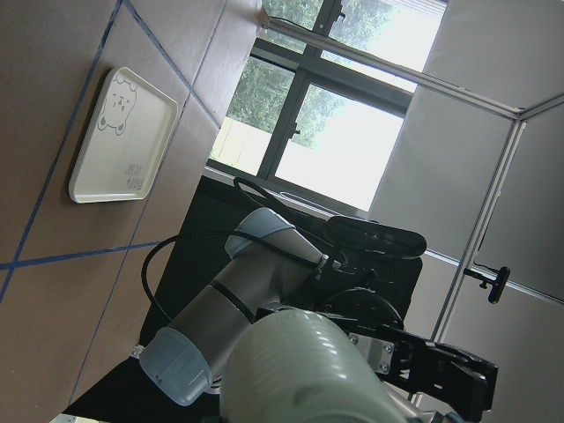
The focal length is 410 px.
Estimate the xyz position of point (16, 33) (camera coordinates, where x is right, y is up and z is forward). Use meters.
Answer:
(-0.269, 0.183, 0.412)

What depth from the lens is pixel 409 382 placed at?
34.8 cm

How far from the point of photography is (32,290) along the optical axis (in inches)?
24.47

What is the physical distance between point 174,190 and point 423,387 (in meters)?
0.915

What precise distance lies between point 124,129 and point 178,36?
8.64 inches

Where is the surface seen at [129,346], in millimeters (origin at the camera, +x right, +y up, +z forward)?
(-481, -417, 1287)

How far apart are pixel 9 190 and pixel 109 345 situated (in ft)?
2.368

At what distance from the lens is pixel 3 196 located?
484 mm

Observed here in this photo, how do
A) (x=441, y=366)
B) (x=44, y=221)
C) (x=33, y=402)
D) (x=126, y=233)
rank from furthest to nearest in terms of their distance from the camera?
(x=126, y=233)
(x=33, y=402)
(x=44, y=221)
(x=441, y=366)

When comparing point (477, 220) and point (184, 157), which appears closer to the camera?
point (184, 157)

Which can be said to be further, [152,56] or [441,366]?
[152,56]

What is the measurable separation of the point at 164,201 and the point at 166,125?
0.259 m

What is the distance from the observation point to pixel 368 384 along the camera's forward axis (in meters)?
0.143

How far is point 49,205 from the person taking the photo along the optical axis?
1.913 feet

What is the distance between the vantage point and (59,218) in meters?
0.622

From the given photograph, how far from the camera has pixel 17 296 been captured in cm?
59.0

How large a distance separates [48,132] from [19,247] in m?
0.162

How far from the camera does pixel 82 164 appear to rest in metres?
0.615

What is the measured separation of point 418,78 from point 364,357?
1.204 metres

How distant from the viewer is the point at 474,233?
52.75 inches

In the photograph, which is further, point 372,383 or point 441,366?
point 441,366

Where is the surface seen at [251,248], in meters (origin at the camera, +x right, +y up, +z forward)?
(-0.039, -0.045, 0.522)

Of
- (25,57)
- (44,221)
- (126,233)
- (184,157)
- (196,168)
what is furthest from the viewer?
(196,168)
